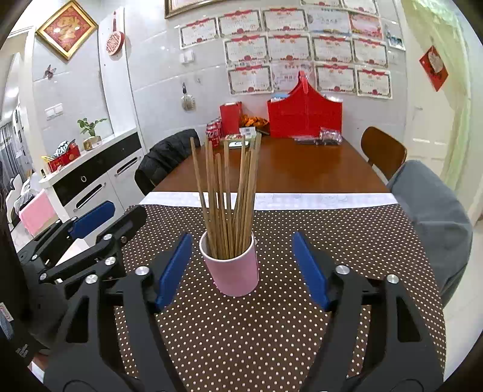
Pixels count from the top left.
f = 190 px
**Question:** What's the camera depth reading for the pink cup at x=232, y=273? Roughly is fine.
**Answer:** about 239 mm

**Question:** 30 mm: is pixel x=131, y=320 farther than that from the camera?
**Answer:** yes

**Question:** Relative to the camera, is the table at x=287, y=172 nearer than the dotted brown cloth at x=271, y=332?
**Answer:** no

